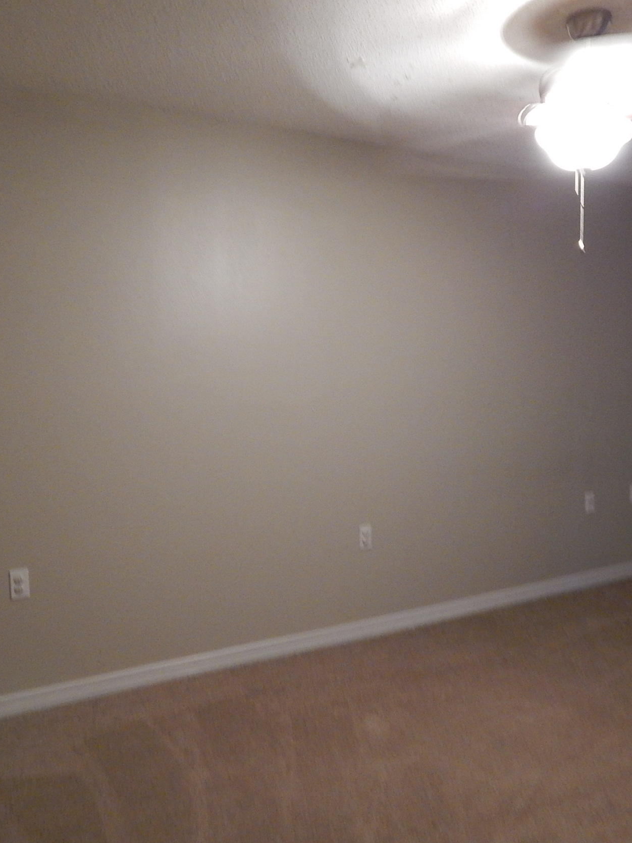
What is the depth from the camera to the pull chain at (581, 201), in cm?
237.2
